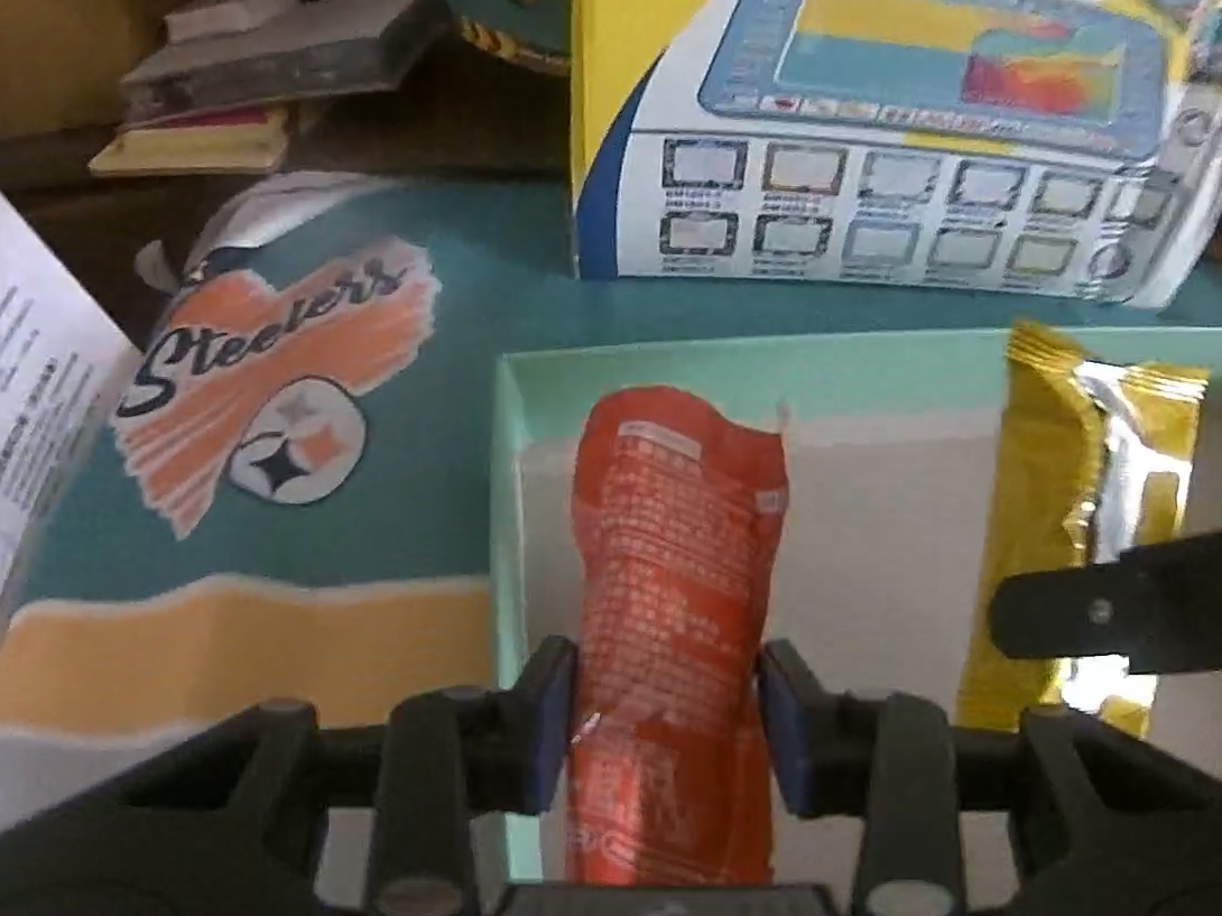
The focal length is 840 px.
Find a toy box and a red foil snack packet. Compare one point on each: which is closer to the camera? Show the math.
Toy box: at (892, 22), depth ≈ 26.9 cm
Red foil snack packet: at (675, 488), depth ≈ 15.1 cm
Depths: 15.1 < 26.9
Closer to the camera: red foil snack packet
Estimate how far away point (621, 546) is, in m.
0.145
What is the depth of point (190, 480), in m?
0.288
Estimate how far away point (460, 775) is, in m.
0.081
